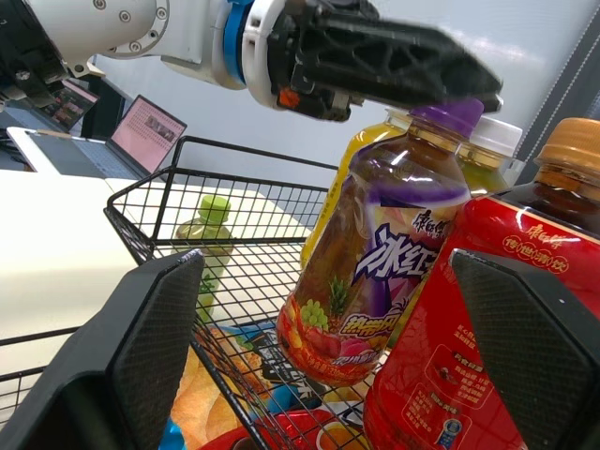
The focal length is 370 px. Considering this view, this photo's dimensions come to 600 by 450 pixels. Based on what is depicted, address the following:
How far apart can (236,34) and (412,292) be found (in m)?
0.149

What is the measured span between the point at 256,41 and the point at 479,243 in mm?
131

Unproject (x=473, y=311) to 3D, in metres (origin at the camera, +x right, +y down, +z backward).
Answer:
(0.043, 0.021, -0.093)

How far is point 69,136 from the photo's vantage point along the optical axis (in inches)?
42.36

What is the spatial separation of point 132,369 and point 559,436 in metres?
0.075

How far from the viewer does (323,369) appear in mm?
169

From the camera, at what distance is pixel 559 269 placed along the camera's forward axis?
0.372ft

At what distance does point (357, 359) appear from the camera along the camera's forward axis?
0.552 ft

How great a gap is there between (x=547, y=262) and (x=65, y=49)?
0.756 ft

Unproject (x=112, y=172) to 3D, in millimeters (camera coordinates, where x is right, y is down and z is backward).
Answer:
(-501, -149, -956)

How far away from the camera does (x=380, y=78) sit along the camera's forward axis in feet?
0.497

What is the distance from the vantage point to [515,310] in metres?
0.075

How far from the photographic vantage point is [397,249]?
0.505 feet

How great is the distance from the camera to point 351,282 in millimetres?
160

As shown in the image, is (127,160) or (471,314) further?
(127,160)

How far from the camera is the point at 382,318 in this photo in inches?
6.42

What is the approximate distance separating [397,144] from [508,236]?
61 millimetres

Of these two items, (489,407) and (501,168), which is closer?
(489,407)

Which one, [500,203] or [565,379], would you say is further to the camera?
[500,203]

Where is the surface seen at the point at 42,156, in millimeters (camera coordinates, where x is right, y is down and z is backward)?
(-644, -179, -890)

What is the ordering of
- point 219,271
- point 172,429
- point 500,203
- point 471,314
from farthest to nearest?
point 219,271
point 172,429
point 500,203
point 471,314

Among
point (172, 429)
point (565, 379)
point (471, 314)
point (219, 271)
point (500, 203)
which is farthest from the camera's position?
point (219, 271)

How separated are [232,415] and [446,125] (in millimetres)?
190
